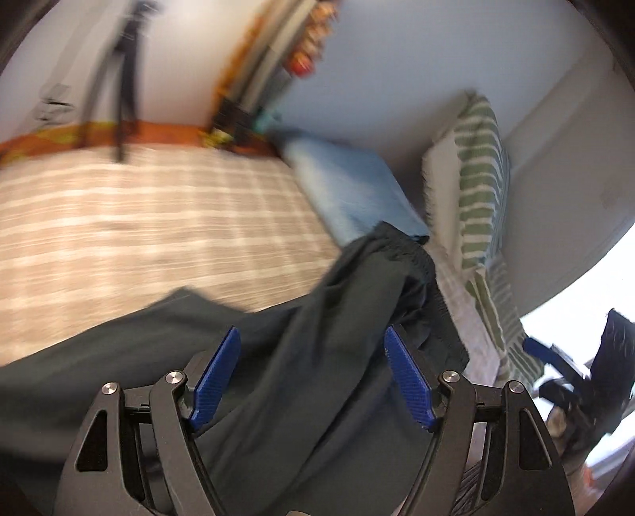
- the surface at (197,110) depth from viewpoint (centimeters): 33.5
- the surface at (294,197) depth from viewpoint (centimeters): 35.8
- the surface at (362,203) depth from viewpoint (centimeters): 39.8
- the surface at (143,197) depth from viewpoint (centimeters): 21.6
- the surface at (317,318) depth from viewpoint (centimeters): 19.0
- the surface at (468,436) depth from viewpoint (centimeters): 4.2
